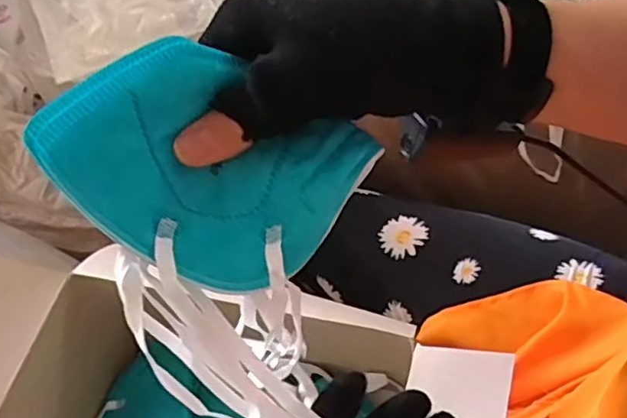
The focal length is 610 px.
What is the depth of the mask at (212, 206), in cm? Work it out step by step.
Edges: (58, 95), (321, 245)
Actual size: about 12.7 cm
Size in the image = sqrt((321 - 58)^2 + (245 - 95)^2) = 303 px
Depth = focal length * actual size / size in the image = 610 * 12.7 / 303 = 25.6 cm
